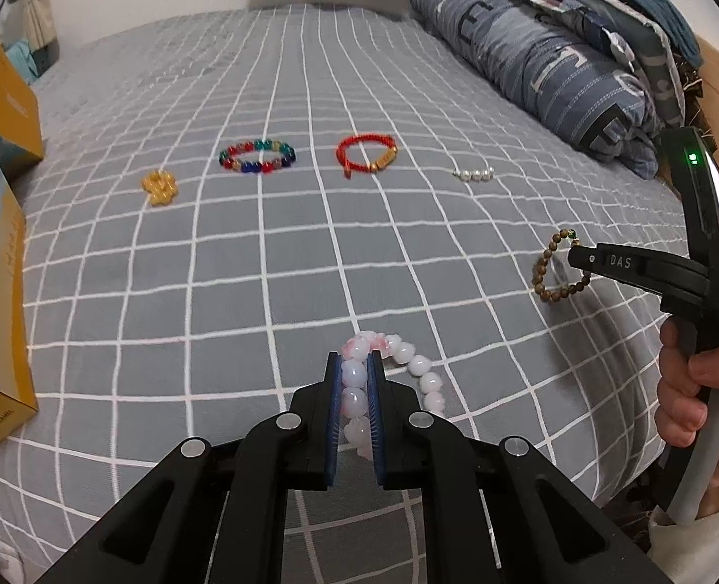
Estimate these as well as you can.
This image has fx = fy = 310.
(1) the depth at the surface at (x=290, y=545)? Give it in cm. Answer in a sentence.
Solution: The surface at (x=290, y=545) has a depth from the camera of 10.4cm.
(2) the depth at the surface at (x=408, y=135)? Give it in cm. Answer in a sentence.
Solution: The surface at (x=408, y=135) has a depth from the camera of 32.2cm.
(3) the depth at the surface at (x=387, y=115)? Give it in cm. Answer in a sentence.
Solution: The surface at (x=387, y=115) has a depth from the camera of 35.2cm.
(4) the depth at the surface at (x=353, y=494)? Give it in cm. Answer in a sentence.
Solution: The surface at (x=353, y=494) has a depth from the camera of 12.4cm.
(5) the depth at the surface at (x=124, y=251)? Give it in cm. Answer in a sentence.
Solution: The surface at (x=124, y=251) has a depth from the camera of 17.7cm.
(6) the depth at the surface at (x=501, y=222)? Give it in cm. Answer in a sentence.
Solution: The surface at (x=501, y=222) has a depth from the camera of 26.1cm.
